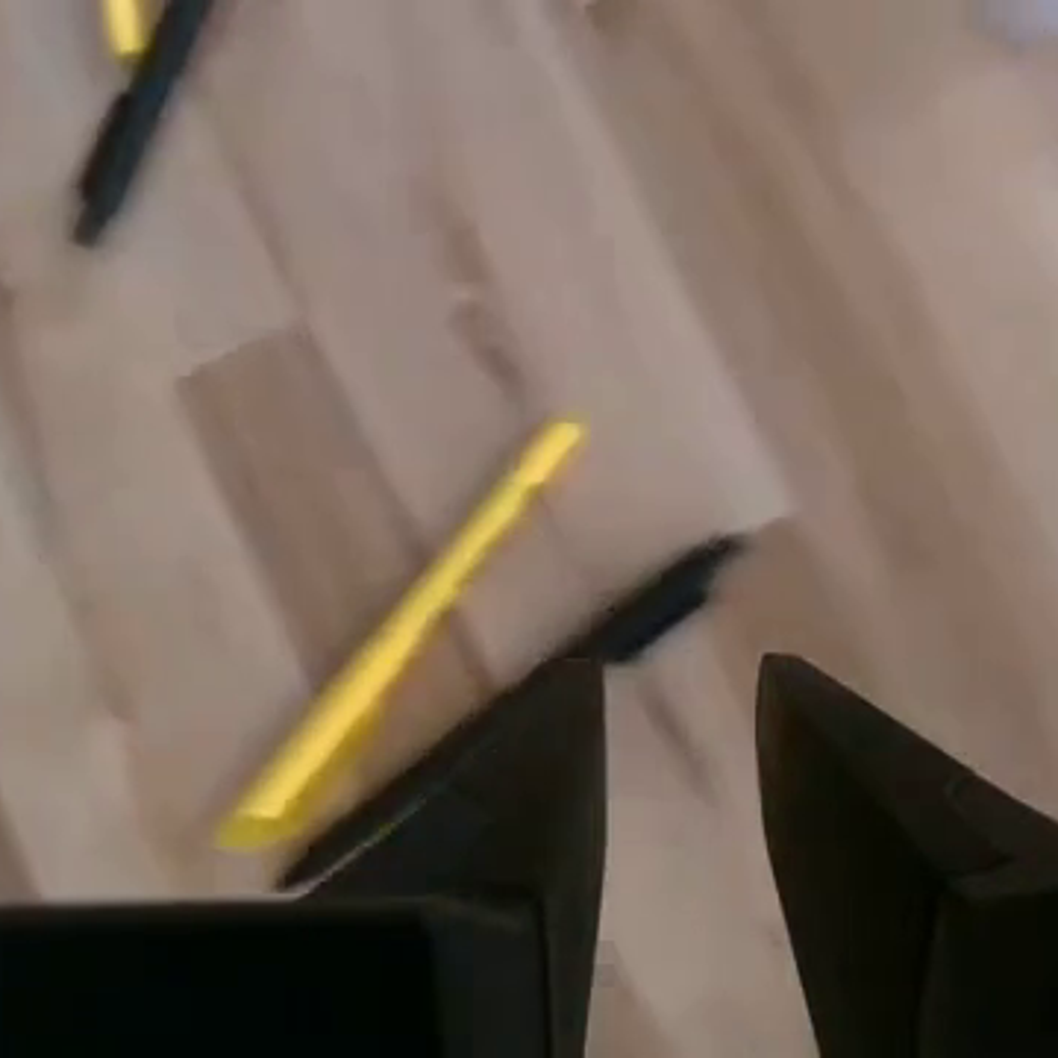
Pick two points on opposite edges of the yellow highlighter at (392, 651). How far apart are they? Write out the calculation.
Actual span ≈ 13.7 cm
Edge pixels: (245, 847), (568, 420)
Span in the image = sqrt((568 - 245)^2 + (847 - 420)^2) = 535 px
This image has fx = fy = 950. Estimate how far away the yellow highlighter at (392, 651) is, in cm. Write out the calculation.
Distance from the camera = focal length * actual span / span in the image = 950 * 13.7 / 535 = 24.3 cm
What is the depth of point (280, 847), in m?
0.248
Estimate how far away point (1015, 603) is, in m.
0.241
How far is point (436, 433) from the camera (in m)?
0.250
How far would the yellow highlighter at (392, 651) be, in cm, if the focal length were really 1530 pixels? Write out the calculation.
Distance from the camera = focal length * actual span / span in the image = 1530 * 13.7 / 535 = 39.2 cm
